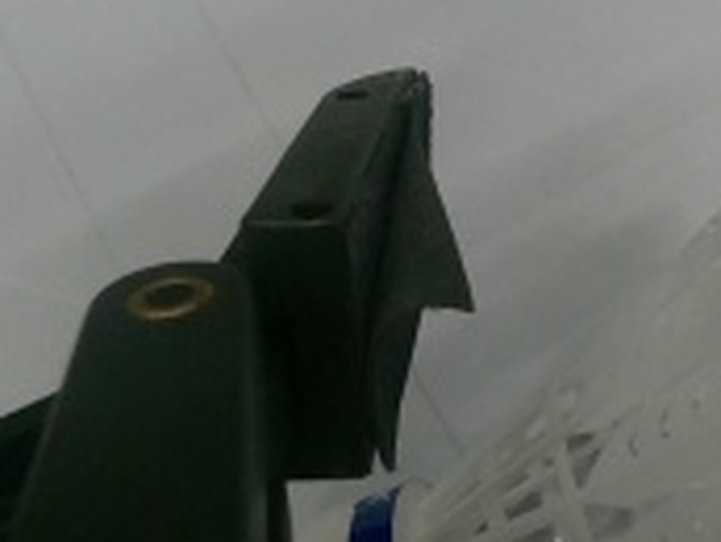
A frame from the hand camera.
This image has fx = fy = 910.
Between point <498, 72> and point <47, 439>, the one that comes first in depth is point <47, 439>.
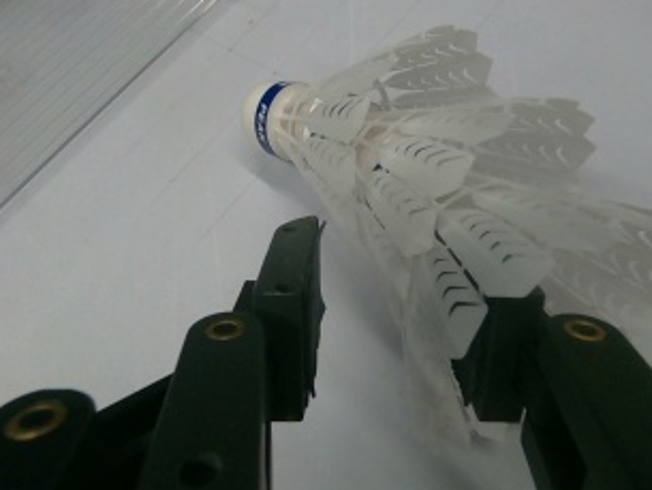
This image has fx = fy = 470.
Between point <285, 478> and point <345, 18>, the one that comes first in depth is point <285, 478>.
